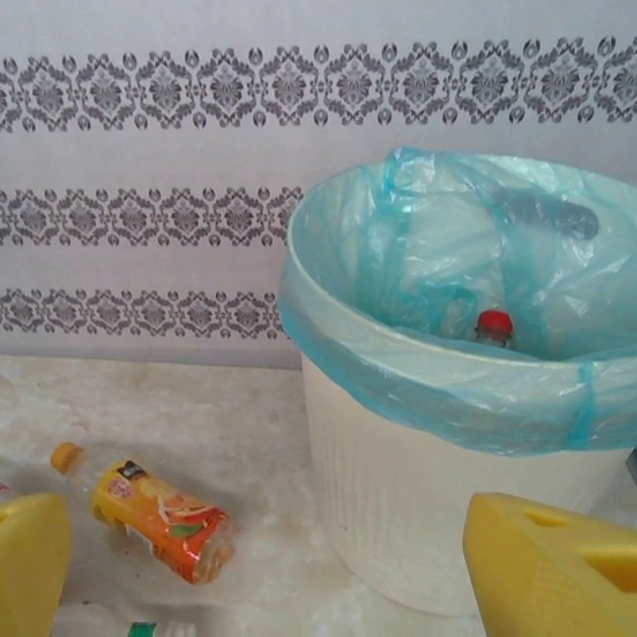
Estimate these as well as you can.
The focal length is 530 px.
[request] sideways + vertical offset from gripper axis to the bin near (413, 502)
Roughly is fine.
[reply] 9 cm to the right and 18 cm down
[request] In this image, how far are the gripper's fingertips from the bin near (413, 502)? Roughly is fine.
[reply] 27 cm
